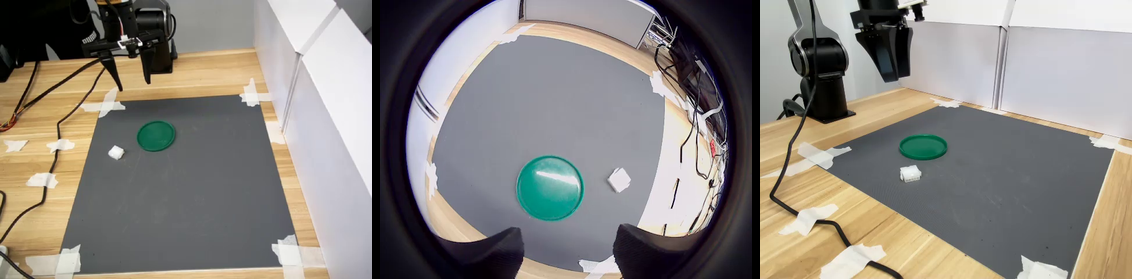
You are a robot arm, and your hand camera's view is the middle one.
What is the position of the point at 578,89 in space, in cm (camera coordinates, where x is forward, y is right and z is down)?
(24.4, 1.7, -8.5)

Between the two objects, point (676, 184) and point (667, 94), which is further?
point (667, 94)

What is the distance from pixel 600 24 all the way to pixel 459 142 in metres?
0.394

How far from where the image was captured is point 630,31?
9.80 inches

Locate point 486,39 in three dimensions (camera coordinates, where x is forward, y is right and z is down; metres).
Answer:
(0.240, -0.198, -0.254)

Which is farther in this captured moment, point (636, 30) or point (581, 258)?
point (636, 30)

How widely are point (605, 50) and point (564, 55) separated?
0.092 metres

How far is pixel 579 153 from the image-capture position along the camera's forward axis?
219 millimetres

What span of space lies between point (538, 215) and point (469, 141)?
0.153 meters

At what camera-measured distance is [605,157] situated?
22.1cm

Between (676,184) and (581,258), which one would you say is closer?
(581,258)

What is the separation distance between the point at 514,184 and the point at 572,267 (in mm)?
163

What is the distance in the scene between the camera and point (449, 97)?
22.9 centimetres

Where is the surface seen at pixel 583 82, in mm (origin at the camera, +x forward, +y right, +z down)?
(249, 25, -99)

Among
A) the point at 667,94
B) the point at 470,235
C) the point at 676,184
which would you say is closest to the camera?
the point at 470,235

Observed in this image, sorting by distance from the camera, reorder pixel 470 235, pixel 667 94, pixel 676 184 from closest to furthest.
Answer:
pixel 470 235, pixel 676 184, pixel 667 94

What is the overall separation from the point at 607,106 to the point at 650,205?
6.82 inches

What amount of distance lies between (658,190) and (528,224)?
0.664 ft

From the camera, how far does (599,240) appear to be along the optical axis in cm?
18.9

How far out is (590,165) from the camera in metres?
0.216

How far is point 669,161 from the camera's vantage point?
22.7 centimetres

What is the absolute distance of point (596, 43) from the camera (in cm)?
28.4

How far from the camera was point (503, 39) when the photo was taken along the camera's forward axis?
277mm
